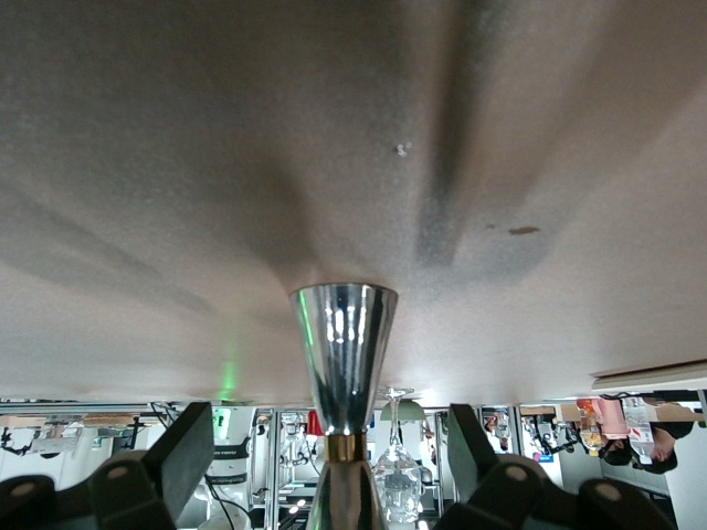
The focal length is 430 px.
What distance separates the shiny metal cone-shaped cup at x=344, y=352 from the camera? 5.6 inches
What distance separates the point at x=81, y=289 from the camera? 5.7 inches
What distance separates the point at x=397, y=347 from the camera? 10.7 inches
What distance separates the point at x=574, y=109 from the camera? 2.5 inches
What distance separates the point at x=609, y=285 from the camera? 5.8 inches
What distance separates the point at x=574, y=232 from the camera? 4.1 inches
